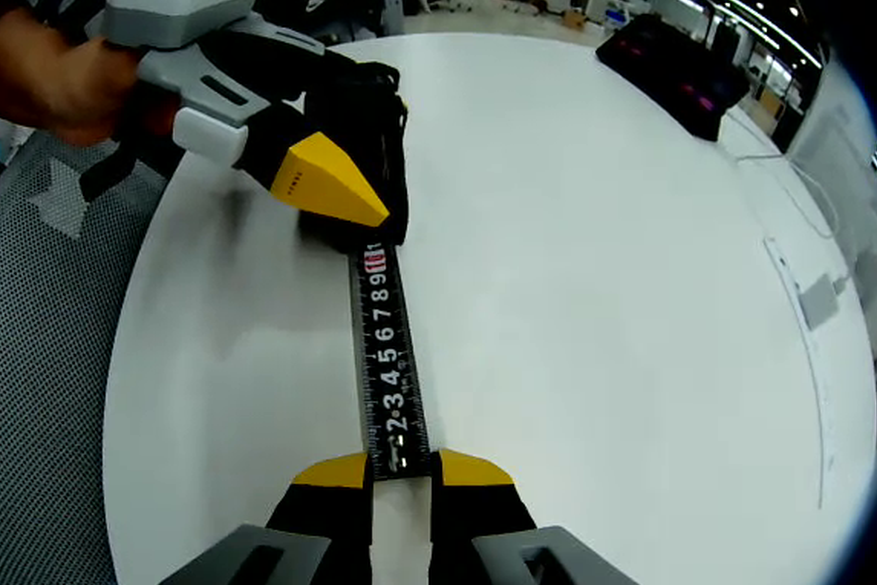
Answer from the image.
From where this photo was taken, how far away is the black tape measure seen at (397,441)? Round it. Answer in a sentence.
Answer: Seen from the camera, the black tape measure seen at (397,441) lies at a depth of 4 in.
Quick check: the black tape measure seen at (397,441) wider than 2 in? Return a boolean.
Answer: false
